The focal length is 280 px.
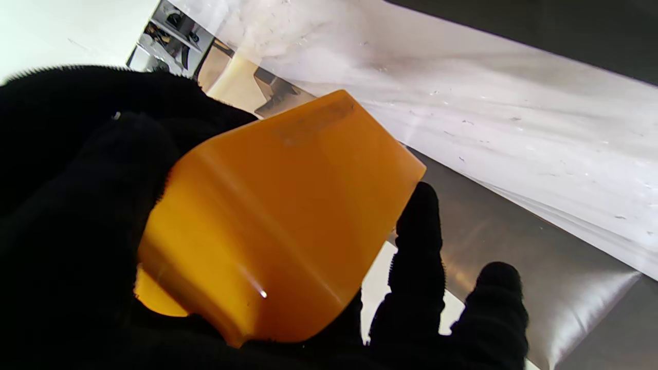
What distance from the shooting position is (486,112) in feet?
0.729

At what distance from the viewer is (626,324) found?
37.6cm

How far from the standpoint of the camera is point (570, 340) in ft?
1.307

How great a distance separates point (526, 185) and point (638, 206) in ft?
0.431

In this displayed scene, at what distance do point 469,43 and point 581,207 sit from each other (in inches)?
9.89

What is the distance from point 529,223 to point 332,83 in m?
0.392

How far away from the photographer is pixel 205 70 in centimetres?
95.0

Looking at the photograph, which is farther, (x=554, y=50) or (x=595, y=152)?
(x=595, y=152)

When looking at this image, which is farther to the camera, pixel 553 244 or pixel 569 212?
pixel 553 244

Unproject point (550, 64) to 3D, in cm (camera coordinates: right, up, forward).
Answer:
(10.9, 6.1, 13.4)

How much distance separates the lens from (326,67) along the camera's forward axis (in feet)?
1.286

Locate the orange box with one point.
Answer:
(277, 205)

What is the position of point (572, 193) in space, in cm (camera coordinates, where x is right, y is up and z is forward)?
(23.9, -0.4, 26.9)

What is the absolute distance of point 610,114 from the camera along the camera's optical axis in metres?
0.140

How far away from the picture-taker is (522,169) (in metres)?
0.292

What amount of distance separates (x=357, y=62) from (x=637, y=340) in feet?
1.705

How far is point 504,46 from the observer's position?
14.2cm

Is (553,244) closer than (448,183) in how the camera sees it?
Yes
